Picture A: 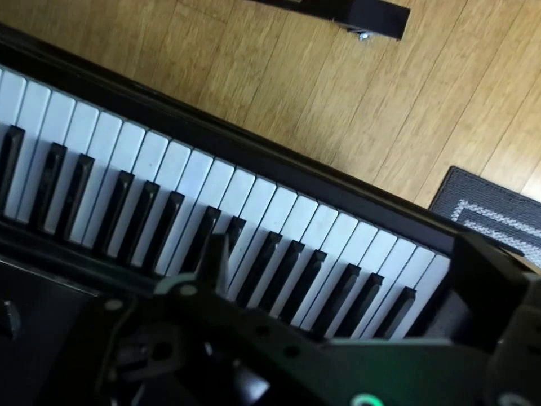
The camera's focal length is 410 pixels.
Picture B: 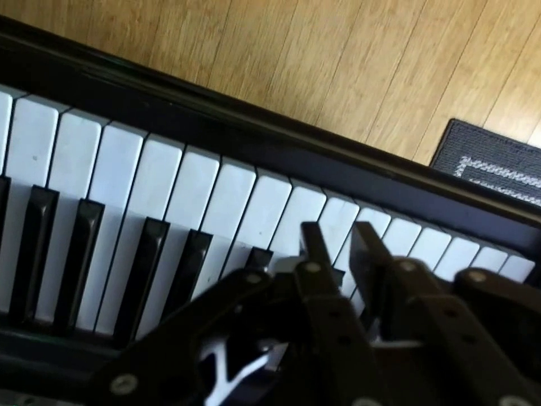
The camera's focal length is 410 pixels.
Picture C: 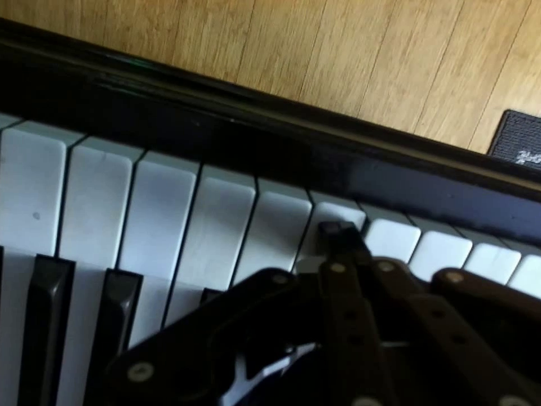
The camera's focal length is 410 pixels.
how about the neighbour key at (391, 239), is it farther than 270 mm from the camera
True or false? False.
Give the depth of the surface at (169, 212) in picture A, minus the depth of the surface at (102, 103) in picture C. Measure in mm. 265 mm.
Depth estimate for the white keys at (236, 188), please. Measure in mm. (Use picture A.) 418 mm.
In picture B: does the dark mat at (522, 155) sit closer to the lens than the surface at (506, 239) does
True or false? False.
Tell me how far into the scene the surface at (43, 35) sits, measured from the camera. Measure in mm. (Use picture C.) 188 mm.
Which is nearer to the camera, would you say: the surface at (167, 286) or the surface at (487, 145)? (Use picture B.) The surface at (167, 286).
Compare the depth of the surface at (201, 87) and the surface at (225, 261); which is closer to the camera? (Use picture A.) The surface at (225, 261).
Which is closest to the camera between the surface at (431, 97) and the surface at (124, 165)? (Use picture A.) The surface at (124, 165).
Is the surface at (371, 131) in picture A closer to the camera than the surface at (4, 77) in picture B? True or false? False.
